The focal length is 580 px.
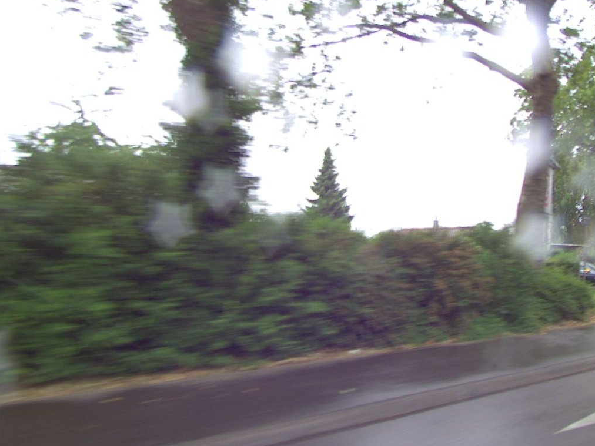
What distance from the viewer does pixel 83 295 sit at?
6735 millimetres

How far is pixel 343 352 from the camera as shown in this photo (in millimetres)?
8685

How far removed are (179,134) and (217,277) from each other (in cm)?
206

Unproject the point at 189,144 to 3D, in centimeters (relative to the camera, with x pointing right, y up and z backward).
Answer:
(-139, 96, -769)

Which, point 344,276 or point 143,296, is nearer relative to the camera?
point 143,296

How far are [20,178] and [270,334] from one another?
3659mm

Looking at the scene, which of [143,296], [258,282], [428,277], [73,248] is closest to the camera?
[73,248]

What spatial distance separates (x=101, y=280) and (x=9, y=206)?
124cm

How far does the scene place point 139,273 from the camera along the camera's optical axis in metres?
7.17

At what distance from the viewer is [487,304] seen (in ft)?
38.3

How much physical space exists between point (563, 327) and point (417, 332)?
4.36 metres

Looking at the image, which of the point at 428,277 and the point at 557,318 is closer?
the point at 428,277

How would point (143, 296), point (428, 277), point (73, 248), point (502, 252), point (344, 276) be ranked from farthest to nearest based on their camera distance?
point (502, 252), point (428, 277), point (344, 276), point (143, 296), point (73, 248)

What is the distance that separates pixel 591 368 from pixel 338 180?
42849 mm

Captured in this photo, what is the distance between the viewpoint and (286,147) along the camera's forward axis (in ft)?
57.8

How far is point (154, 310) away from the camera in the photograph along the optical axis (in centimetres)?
686

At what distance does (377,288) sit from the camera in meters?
9.30

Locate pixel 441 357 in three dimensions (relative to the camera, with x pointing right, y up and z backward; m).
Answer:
(2.12, -1.90, -8.38)

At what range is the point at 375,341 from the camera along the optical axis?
9.35m

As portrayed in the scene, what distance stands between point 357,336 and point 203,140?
3811 millimetres

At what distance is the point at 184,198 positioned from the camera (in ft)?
25.8

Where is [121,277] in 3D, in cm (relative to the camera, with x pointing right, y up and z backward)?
(-207, -63, -700)
